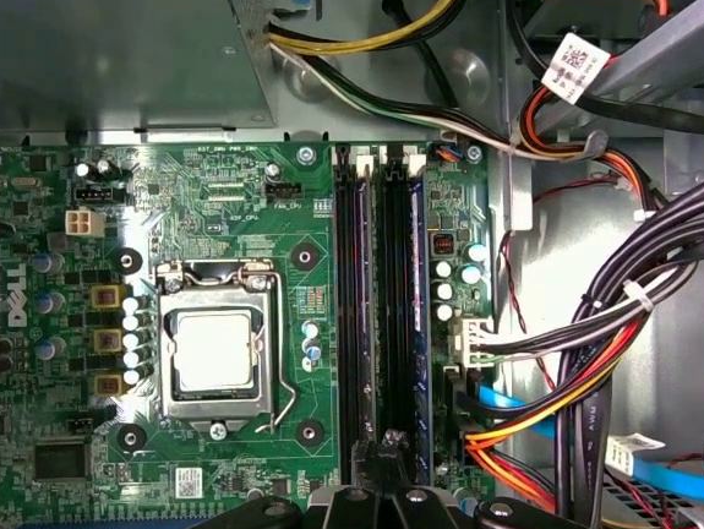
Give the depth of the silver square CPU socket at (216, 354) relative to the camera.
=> The silver square CPU socket at (216, 354) sits about 20.0 centimetres away.
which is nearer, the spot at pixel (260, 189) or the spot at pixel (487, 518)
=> I'd say the spot at pixel (487, 518).
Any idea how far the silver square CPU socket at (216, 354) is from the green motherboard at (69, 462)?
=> About 7.7 centimetres.
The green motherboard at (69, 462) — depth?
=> It's roughly 19.9 centimetres from the lens.
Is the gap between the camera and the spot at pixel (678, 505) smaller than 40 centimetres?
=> Yes.
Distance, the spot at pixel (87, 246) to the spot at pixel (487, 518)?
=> I'd say 18.5 centimetres.
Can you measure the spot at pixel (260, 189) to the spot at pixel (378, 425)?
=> Close to 11.2 centimetres.
